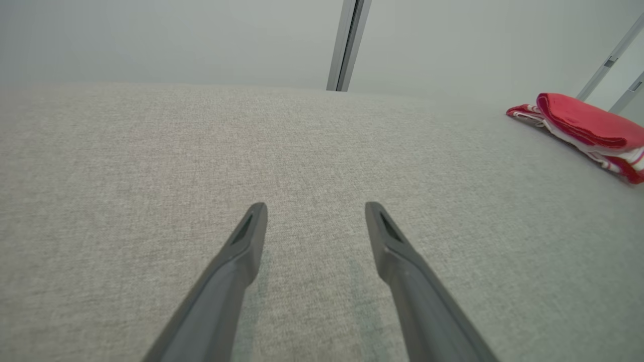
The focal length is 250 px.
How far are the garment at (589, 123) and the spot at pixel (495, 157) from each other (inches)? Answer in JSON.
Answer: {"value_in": 8.2}
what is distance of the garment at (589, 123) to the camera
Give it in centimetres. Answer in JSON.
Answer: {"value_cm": 32.2}
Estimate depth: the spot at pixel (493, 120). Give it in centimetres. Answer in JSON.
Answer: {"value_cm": 35.5}
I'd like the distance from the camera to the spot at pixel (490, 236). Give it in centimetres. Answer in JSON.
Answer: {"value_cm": 16.2}
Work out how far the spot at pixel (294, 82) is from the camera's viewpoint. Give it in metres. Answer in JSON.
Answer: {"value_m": 0.605}
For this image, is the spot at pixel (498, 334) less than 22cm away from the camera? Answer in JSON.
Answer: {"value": true}
